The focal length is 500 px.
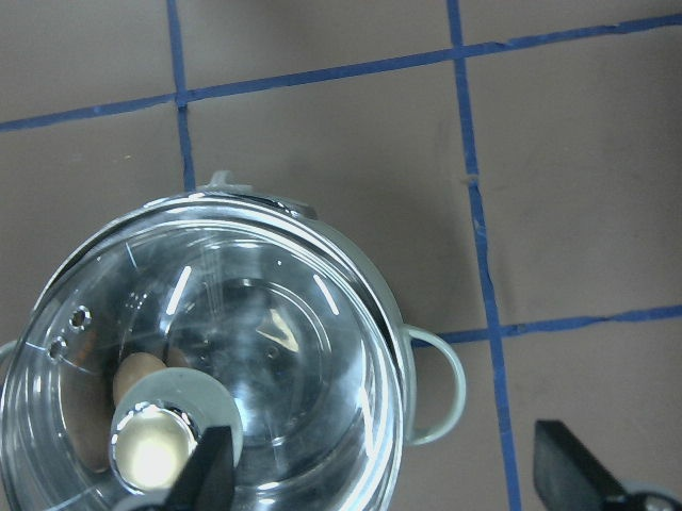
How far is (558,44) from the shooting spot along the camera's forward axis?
1.347 feet

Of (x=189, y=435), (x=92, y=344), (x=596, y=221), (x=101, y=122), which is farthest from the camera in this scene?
(x=101, y=122)

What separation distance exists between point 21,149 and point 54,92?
0.06 m

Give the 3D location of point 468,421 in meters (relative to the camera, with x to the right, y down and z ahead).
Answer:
(0.104, 0.138, 0.412)

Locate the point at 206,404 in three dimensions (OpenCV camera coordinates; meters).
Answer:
(-0.069, 0.075, 0.250)

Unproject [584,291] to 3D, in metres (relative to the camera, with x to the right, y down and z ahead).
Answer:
(0.197, 0.029, 0.404)

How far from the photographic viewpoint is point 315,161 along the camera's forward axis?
0.43m

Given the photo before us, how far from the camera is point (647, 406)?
0.40 meters

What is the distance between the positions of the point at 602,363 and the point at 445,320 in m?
0.13

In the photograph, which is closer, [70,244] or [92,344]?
[92,344]

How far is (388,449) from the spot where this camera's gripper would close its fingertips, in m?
0.14

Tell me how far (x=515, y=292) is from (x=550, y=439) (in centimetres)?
29.1

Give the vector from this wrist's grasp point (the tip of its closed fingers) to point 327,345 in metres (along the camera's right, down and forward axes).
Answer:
(-0.024, 0.011, 0.220)

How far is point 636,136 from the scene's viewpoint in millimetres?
403

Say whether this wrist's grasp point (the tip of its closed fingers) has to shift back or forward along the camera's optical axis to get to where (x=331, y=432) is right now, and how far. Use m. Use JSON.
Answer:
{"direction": "forward", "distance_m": 0.209}

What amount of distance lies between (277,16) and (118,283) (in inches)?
10.38

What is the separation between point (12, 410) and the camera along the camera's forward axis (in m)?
0.30

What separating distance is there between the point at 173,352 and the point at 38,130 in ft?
0.80

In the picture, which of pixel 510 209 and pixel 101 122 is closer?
pixel 510 209

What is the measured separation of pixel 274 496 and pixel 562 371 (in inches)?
9.72

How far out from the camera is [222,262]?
0.38 meters

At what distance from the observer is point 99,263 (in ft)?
1.03

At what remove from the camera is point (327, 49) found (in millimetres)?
427

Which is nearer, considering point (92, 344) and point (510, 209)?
point (92, 344)

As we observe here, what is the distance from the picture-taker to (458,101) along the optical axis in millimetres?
417

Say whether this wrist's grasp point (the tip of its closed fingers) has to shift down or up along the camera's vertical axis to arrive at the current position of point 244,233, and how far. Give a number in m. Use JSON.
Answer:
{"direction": "up", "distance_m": 0.072}

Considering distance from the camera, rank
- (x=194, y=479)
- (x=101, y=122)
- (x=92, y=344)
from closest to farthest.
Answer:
(x=194, y=479) < (x=92, y=344) < (x=101, y=122)
